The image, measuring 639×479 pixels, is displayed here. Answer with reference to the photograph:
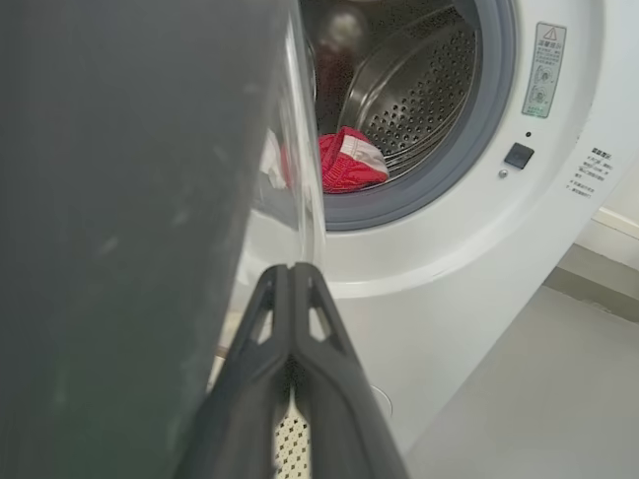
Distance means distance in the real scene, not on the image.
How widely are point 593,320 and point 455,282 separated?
108.4 cm

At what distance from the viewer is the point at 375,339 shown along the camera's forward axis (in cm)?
56.4

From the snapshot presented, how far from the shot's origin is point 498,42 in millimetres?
413

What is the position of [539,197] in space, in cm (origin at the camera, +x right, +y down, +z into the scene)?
(21.0, -4.0, 45.8)

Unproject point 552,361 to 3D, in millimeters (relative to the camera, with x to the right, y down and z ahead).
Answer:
(538, 281, 1114)

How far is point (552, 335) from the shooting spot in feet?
3.97

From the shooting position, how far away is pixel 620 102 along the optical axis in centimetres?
39.2

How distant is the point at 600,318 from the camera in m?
1.40

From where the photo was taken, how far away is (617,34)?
14.20 inches

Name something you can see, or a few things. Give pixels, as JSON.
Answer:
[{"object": "door", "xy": [23, 145]}]

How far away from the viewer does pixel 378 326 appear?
55.4 centimetres

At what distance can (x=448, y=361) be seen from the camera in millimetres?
554

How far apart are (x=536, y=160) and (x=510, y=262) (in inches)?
4.19
